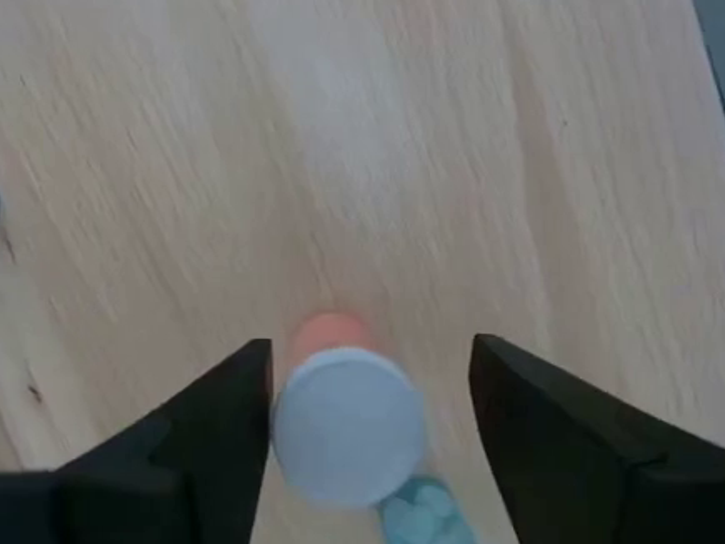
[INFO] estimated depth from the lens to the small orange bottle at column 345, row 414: 11.2 centimetres
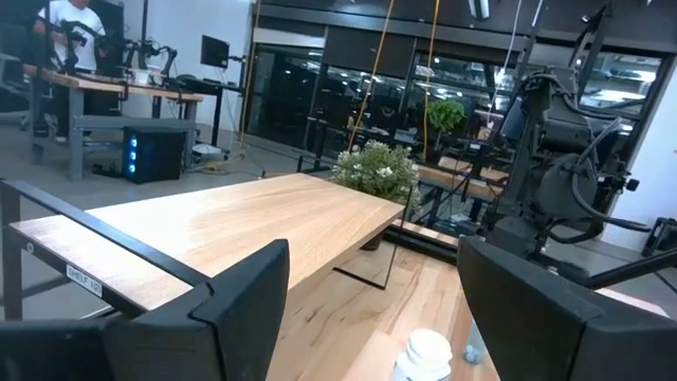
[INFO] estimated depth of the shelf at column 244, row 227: 33.3 centimetres
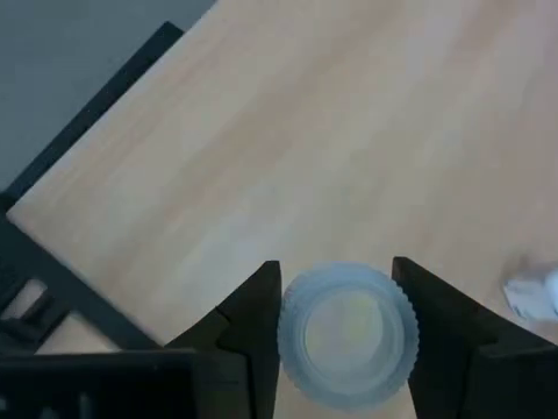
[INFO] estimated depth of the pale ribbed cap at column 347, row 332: 8.4 centimetres
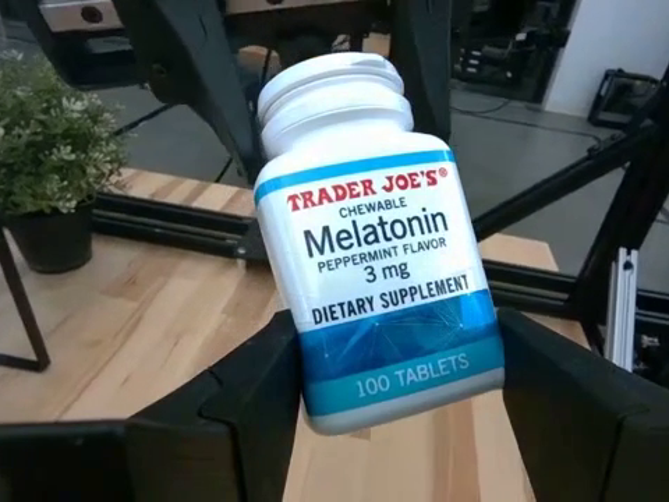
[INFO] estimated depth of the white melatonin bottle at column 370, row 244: 9.7 centimetres
